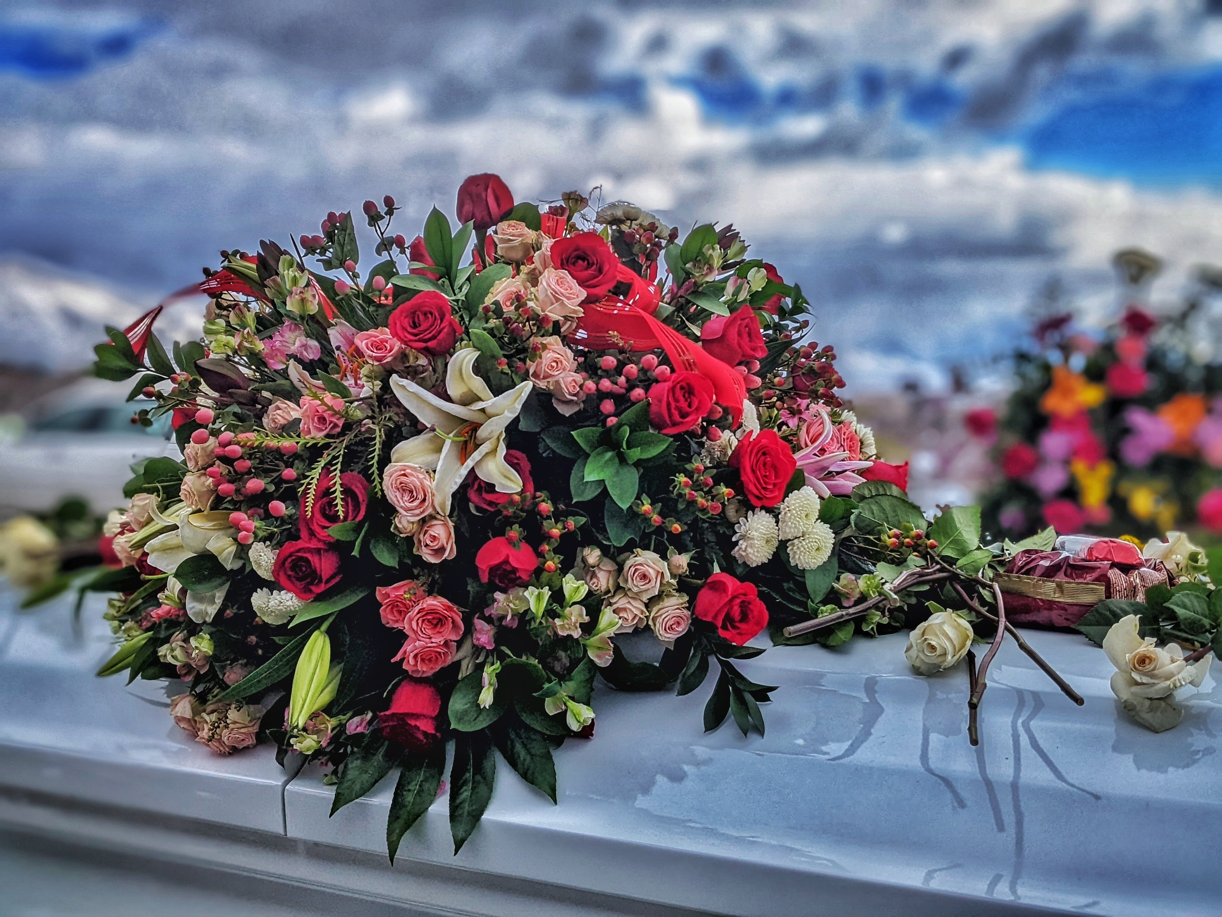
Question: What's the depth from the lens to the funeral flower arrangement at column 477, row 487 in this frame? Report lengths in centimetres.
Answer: I'd say 93.5cm.

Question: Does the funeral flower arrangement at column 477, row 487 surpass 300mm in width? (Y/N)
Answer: Y

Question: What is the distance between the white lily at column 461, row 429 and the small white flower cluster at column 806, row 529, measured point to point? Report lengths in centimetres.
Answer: That's roughly 30.6cm.

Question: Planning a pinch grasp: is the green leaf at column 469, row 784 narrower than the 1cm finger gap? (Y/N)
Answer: N

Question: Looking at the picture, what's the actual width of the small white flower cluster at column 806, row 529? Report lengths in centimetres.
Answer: I'd put it at 4.0cm.

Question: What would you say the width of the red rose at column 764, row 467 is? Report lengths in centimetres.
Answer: Just about 5.5cm.

